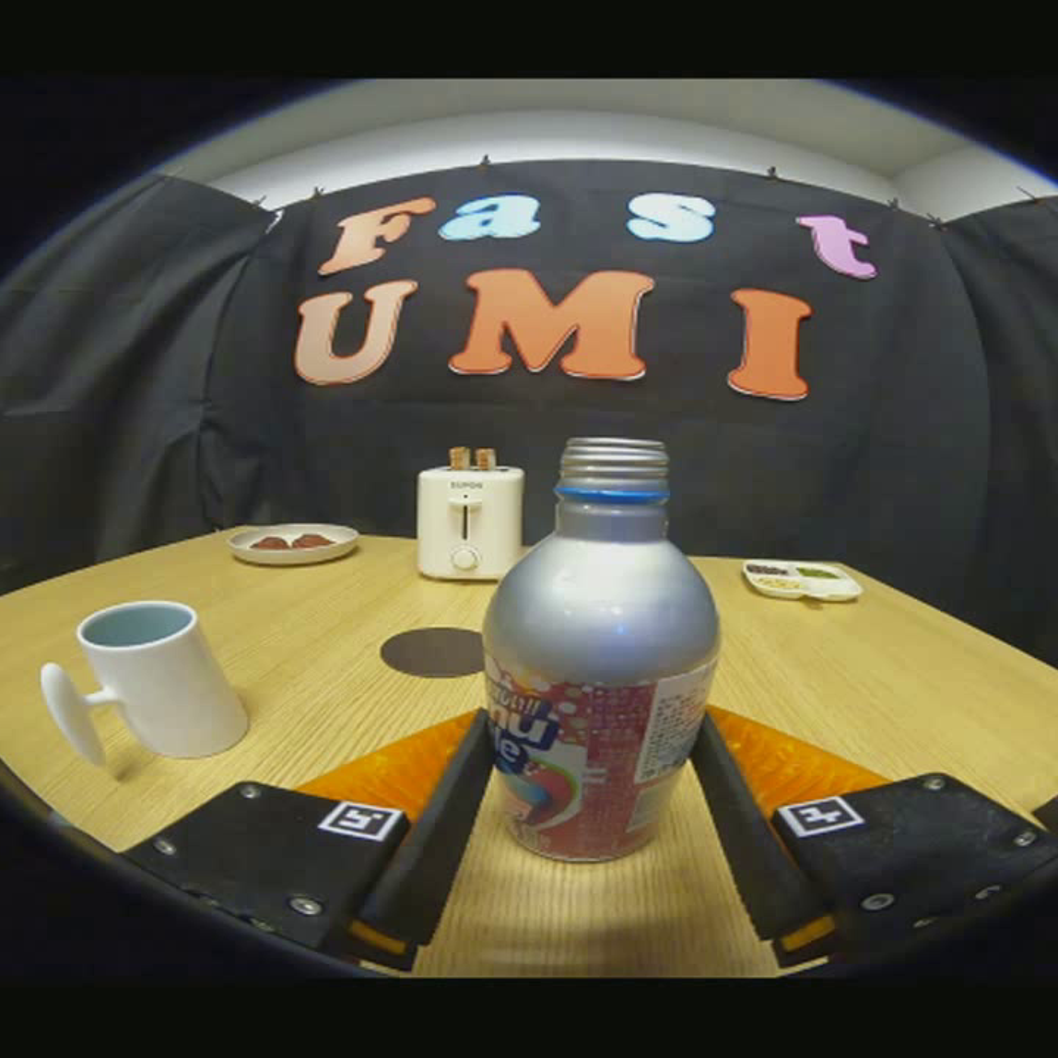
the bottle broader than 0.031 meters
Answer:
yep
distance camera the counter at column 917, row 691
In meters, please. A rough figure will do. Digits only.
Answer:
0.30
